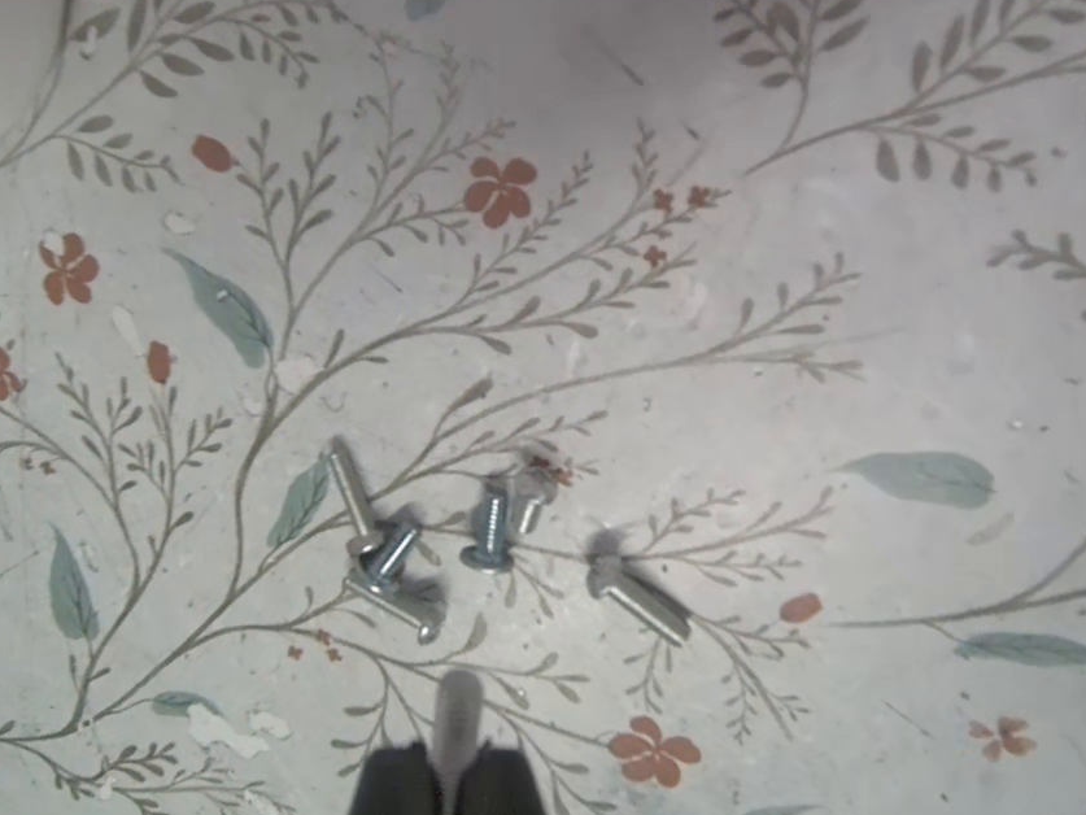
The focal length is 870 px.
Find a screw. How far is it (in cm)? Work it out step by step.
Position in the image: (615, 587)
Edges: (589, 567), (689, 625)
Span in the image = √((689 - 589)² + (625 - 567)²) = 116 px
Actual span ≈ 2.4 cm
Depth = focal length × actual span / span in the image = 870 × 2.4 / 116 = 18.0 cm
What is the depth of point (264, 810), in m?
0.236
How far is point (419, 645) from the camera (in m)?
0.200
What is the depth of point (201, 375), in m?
0.203
